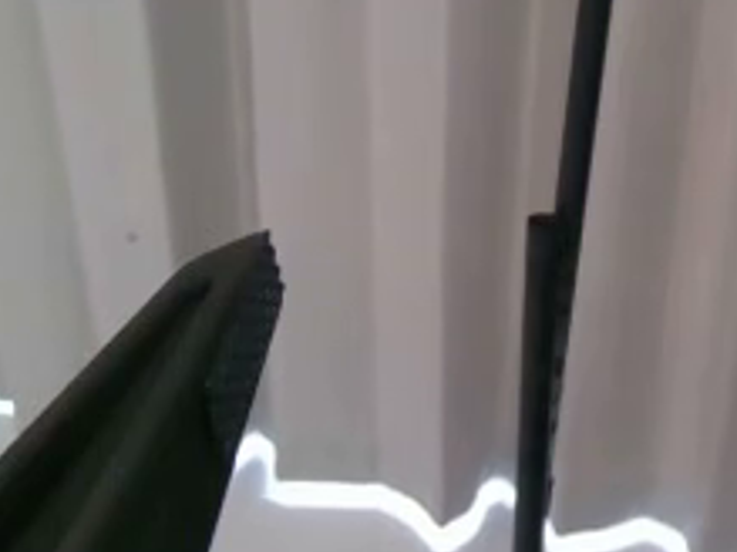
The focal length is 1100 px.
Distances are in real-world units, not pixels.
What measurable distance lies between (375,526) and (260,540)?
14.7 cm

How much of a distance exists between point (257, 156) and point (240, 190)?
64 mm

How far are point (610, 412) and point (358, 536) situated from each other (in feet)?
1.24

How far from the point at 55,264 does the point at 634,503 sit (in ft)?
2.61

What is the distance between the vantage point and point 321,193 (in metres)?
1.32

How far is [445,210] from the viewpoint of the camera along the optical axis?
1264 millimetres

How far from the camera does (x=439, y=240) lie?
1286mm

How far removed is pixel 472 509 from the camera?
1.49m

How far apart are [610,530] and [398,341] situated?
385 millimetres

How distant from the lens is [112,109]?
1.33 meters

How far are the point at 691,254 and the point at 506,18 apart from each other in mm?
336

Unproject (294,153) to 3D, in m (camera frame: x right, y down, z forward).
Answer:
(-0.077, -0.140, 1.304)

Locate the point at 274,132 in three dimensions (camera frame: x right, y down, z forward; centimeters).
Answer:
(-9.9, -16.2, 129.7)

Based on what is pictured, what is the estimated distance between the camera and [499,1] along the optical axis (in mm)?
1144

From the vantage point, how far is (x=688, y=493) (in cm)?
135.0

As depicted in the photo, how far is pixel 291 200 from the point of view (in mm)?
1339

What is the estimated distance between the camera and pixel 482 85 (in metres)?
1.20

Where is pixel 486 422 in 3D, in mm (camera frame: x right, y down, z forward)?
(156, 191, 1435)
